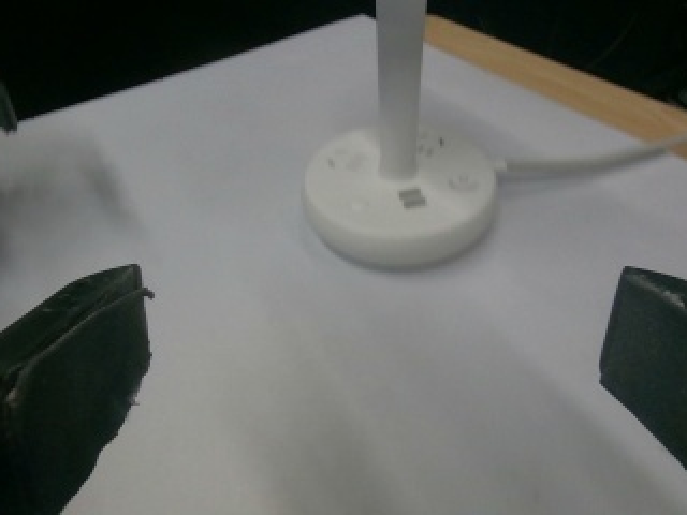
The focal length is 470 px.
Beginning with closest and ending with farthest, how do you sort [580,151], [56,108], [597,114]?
[580,151] < [597,114] < [56,108]

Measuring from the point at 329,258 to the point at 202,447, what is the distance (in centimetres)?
12.5

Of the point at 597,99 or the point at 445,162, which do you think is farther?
the point at 597,99

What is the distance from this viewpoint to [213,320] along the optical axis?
251 millimetres

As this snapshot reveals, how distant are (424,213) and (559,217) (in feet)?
0.316

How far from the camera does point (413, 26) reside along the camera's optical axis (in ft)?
0.719

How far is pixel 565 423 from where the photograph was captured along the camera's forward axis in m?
0.203

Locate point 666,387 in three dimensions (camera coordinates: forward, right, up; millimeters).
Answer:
(76, 51, -21)

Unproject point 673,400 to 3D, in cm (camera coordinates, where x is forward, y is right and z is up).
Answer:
(7.5, 5.2, -2.2)

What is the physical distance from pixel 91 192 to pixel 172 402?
0.199 meters

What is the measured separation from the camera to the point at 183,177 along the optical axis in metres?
0.347

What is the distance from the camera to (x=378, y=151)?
0.301m

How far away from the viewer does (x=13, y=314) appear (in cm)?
26.0

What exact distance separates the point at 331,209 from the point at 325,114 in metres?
0.163

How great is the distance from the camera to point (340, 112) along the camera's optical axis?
400 millimetres

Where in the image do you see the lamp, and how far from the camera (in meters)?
(400, 194), 0.270 meters

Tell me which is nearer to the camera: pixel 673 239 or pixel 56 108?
pixel 673 239

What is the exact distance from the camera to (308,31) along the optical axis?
581 millimetres
